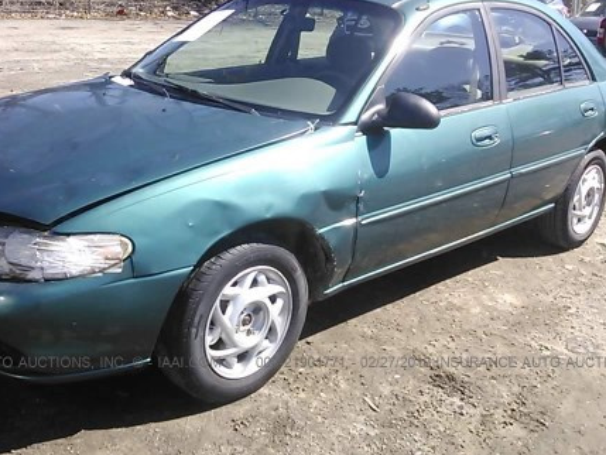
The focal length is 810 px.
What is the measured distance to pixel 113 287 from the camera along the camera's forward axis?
9.11ft

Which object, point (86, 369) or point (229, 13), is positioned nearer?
point (86, 369)

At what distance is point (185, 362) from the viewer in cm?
305

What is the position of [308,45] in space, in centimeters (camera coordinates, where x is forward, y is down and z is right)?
(418, -94, 3)

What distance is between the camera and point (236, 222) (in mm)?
3062

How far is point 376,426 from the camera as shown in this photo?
3287mm

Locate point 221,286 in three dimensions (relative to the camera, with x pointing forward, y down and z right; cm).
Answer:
(306, 22, -31)

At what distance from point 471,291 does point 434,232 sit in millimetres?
710

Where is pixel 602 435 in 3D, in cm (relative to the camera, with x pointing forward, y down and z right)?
(336, 82, 118)

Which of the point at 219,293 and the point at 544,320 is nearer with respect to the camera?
the point at 219,293

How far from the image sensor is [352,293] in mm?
4454

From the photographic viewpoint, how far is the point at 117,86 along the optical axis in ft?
13.4

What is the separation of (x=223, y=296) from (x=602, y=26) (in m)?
8.86

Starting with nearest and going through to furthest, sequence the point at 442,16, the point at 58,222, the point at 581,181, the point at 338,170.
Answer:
the point at 58,222
the point at 338,170
the point at 442,16
the point at 581,181

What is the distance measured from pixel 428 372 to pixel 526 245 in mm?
1943

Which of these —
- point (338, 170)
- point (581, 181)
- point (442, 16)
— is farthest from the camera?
point (581, 181)

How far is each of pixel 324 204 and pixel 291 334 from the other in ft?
1.87

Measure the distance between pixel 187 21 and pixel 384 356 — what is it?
1945 cm

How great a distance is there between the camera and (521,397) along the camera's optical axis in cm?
358

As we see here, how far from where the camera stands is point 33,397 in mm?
3225

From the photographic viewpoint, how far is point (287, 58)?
4.18 meters

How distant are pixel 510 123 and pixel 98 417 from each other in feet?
8.39

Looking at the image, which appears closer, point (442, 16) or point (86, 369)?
point (86, 369)
